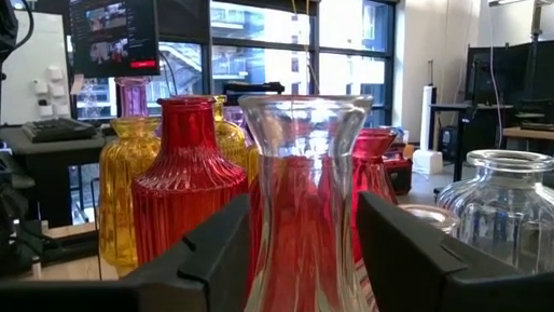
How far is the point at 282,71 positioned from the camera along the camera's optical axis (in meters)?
4.08

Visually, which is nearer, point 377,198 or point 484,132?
point 377,198

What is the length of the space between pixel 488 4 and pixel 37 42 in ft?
16.66

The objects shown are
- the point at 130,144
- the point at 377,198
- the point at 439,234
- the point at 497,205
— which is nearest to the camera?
the point at 439,234

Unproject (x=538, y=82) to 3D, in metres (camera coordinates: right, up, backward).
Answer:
(2.183, 0.613, -2.930)

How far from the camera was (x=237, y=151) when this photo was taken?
304 mm

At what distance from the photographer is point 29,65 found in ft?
9.14

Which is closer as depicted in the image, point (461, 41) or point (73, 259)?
point (73, 259)

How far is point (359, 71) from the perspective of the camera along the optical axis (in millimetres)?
4715

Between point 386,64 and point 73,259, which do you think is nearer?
point 73,259

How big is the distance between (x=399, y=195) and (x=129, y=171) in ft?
12.47

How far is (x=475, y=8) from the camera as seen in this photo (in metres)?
5.00

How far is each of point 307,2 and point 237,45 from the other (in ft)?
3.21

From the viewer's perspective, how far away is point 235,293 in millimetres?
81

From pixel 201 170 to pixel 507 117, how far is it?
3364 millimetres

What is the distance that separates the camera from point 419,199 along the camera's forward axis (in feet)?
11.98

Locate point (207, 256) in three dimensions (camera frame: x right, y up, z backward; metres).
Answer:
(-0.013, -0.019, -0.067)

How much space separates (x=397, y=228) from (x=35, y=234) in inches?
26.73

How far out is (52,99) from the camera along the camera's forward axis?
288.7cm

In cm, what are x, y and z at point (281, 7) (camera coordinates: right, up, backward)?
(5.4, 168.9, -393.9)

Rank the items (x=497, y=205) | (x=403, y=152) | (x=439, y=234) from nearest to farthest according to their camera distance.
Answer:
(x=439, y=234)
(x=497, y=205)
(x=403, y=152)

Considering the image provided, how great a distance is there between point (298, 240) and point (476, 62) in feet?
11.51

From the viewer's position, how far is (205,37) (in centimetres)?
352.9
